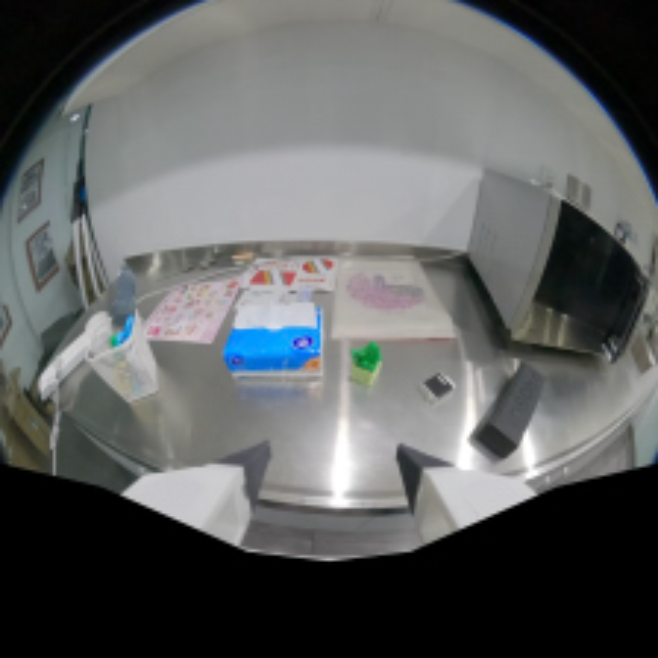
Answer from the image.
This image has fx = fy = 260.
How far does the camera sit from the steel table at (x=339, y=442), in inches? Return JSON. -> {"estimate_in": 11.2}
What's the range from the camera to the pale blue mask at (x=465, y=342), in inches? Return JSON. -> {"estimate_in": null}
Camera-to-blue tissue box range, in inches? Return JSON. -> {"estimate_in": 13.7}
